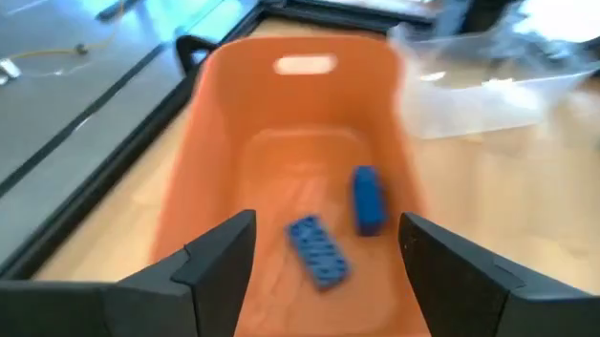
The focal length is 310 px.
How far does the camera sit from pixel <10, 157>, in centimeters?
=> 152.0
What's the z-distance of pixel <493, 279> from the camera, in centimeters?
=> 6.1
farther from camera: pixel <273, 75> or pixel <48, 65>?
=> pixel <48, 65>
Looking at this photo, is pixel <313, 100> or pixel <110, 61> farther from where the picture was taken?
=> pixel <110, 61>
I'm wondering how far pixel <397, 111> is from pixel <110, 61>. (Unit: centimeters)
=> 226.7
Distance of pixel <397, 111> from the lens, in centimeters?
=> 30.0
